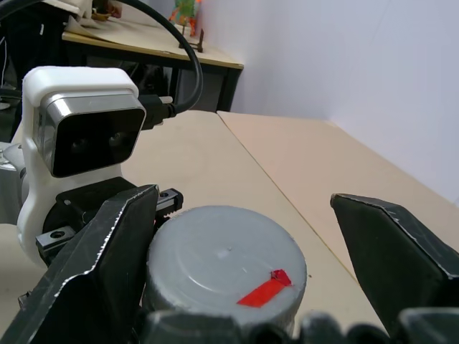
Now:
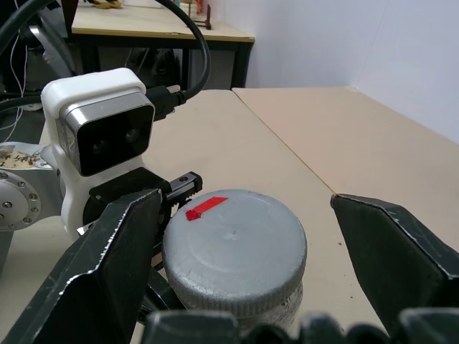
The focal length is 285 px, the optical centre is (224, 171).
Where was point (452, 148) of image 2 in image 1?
[422, 189]
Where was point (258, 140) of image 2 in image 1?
[239, 164]
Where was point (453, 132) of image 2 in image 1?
[423, 174]
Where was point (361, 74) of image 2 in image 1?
[342, 111]
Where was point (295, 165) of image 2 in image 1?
[273, 193]
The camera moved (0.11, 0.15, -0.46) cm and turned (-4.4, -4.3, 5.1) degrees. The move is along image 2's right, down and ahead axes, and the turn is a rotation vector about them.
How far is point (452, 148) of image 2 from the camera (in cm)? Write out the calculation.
Same point in image 1: (422, 189)
Lens distortion: too large to triangulate
Depth ~ 57.5 cm
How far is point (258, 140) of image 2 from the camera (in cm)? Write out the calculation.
Same point in image 1: (239, 164)
Lens distortion: small
Corrected for the turn = (239, 164) rotated by (4.4, 4.3, -5.1) degrees = (259, 140)
Shift in x = 259 - 258 = 1 px, too small to triangulate
Depth ~ 51.4 cm
